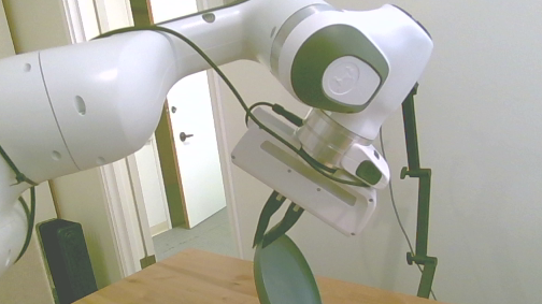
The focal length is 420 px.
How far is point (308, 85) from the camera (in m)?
0.412
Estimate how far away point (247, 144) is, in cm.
55.0
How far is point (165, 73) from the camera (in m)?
0.414
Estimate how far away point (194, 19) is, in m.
0.450
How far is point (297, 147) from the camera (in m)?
0.534
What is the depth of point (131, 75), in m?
0.352
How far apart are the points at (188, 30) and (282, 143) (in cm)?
17.6
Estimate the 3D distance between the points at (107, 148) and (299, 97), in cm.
19.5
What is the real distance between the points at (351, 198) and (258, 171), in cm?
12.4
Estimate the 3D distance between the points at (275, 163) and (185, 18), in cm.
20.4
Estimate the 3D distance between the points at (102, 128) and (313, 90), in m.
0.201
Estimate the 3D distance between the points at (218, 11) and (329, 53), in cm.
14.7
